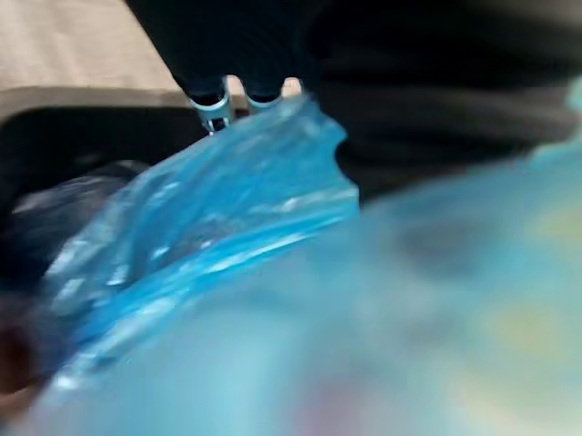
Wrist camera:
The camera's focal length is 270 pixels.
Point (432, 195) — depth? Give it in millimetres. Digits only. 90
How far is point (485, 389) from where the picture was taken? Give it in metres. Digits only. 0.080
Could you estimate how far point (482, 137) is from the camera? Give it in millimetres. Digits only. 62
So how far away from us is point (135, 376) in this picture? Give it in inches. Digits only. 3.6
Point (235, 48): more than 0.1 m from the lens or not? no
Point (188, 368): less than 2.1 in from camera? no
